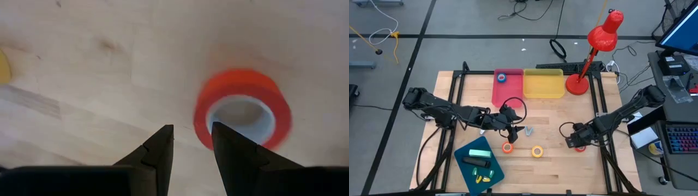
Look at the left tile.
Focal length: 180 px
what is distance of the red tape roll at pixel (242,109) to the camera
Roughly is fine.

13 cm

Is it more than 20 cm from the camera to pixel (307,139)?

No

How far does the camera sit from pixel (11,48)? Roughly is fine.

16 cm

